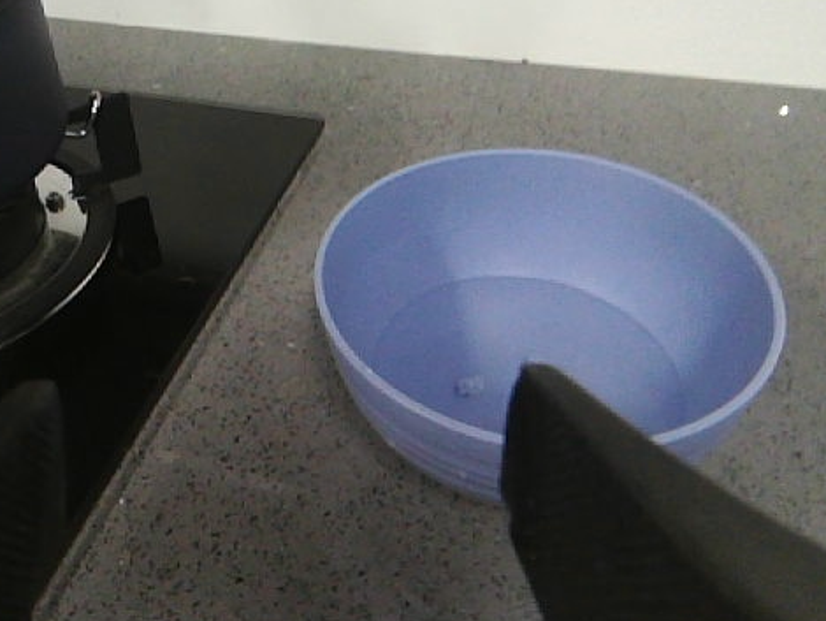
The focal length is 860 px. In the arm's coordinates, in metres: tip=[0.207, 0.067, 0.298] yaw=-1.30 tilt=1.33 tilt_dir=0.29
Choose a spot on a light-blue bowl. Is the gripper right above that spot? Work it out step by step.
Light-blue bowl: at (477, 264)
Going straight down, the gripper lands: below the picture
Offset right in the picture ≈ 0.071 m
Offset up in the picture ≈ 0.211 m
Picture right, in the arm's axes = (cos(yaw), sin(yaw)) = (cos(-1.30), sin(-1.30)) = (0.267, -0.964)
Picture up, in the arm's axes = (-sin(yaw), cos(yaw)) = (0.964, 0.267)
Move = offset right × picture right + offset up × picture up = 0.071 × (0.267, -0.964) + 0.211 × (0.964, 0.267) = (0.222, -0.012) m
Goal = tip + move = (0.207, 0.067) + (0.222, -0.012) = (0.429, 0.055) m
Length of the move = √(0.222² + (-0.012)²) = 0.222 m
Lined up (within 0.02 m)? 0.222 ≥ 0.02, so no
